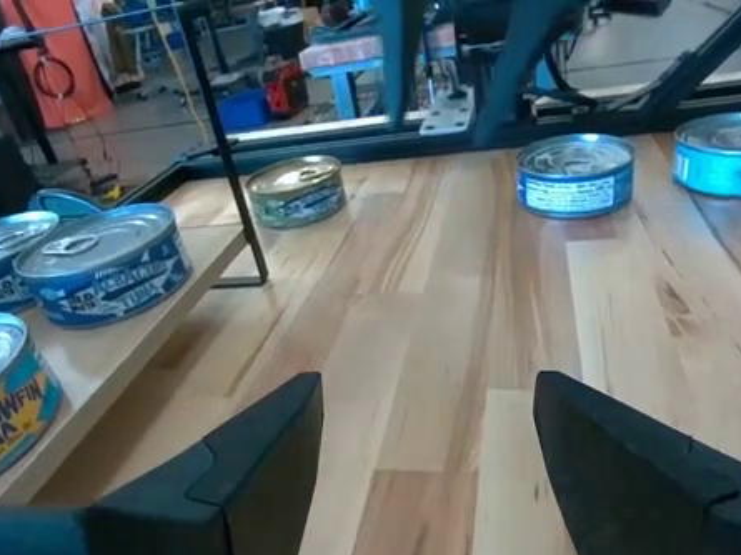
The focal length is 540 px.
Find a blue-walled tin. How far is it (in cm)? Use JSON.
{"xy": [573, 167], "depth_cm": 38.6}
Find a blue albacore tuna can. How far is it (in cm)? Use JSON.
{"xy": [107, 265], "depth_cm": 27.0}
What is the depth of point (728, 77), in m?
0.536
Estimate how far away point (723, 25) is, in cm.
44.9
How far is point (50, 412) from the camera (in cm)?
21.9
